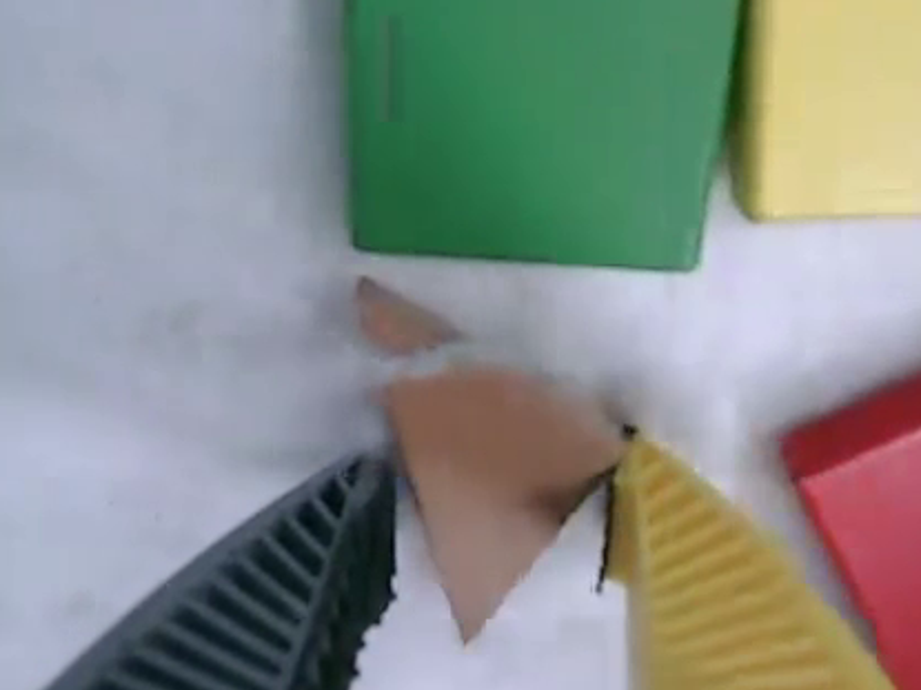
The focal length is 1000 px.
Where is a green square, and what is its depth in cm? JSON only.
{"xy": [542, 27], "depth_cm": 9.5}
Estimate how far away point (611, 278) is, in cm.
11.4
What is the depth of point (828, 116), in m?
0.098
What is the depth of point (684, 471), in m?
0.113
